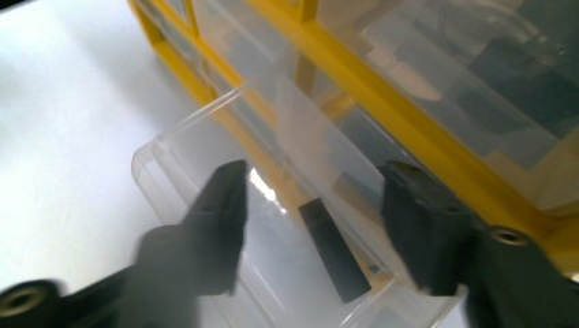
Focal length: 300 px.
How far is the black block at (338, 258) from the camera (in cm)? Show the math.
Physical size: about 5.9 cm
Edges: (310, 201), (358, 297)
Size in the image = sqrt((358 - 310)^2 + (297 - 201)^2) = 107 px
Distance from the camera = focal length * physical size / size in the image = 300 * 5.9 / 107 = 16.5 cm
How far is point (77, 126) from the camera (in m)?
0.34
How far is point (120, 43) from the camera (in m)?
0.40
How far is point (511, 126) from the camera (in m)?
0.09
